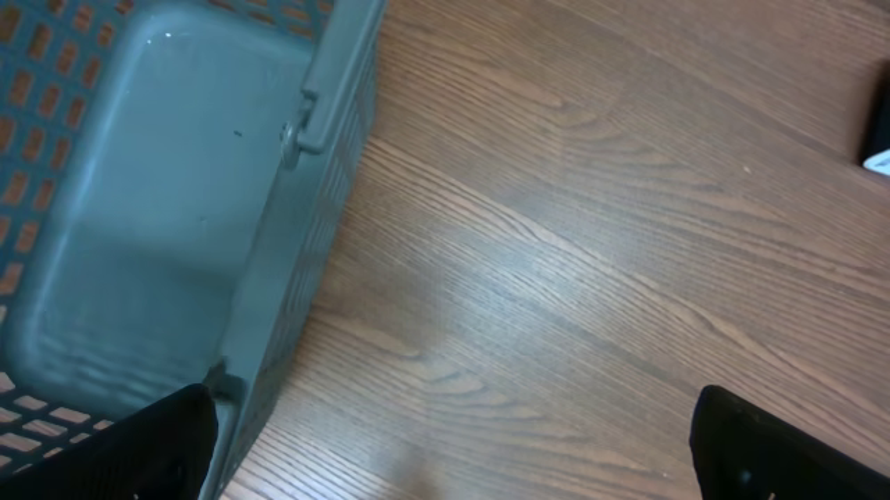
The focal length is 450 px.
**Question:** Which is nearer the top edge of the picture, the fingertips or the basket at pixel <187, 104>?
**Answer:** The basket at pixel <187, 104>.

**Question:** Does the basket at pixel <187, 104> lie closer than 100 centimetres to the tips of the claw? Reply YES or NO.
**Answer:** YES.

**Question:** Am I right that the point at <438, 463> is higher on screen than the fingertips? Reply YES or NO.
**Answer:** NO.

